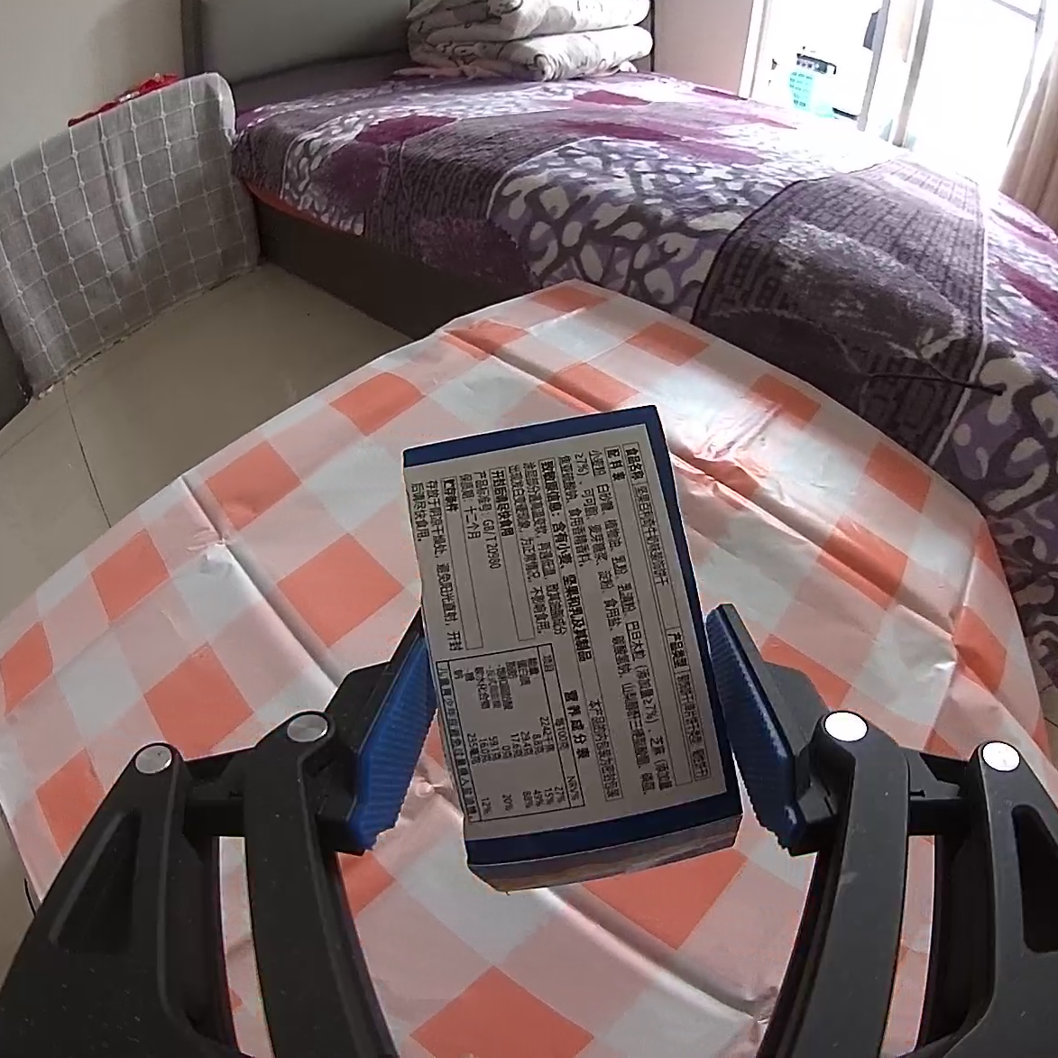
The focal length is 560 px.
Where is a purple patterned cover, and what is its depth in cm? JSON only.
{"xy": [901, 286], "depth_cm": 42.7}
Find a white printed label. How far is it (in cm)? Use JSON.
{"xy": [575, 713], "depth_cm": 9.6}
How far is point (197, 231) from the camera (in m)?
0.940
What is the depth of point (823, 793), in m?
0.063
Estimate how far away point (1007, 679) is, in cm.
27.7
